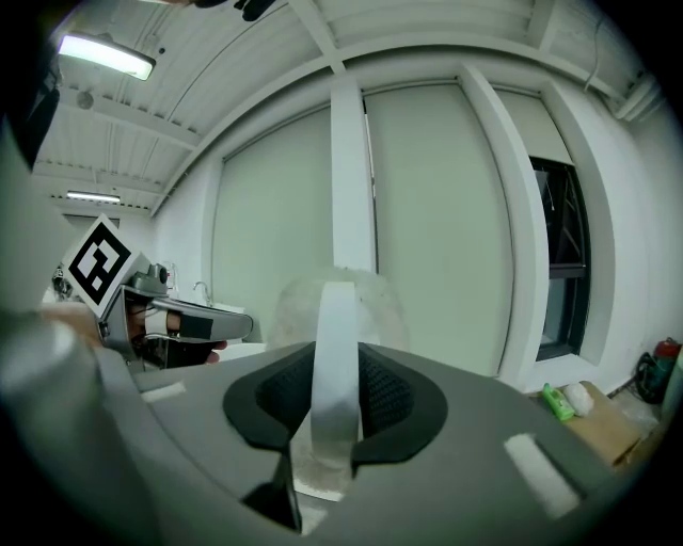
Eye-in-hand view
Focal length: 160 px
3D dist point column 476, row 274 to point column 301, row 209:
1190 millimetres
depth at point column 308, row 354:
88 millimetres
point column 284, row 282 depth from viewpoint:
1199 millimetres
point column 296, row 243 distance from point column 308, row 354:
1127 millimetres
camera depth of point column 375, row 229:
916 millimetres
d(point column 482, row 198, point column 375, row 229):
659 millimetres
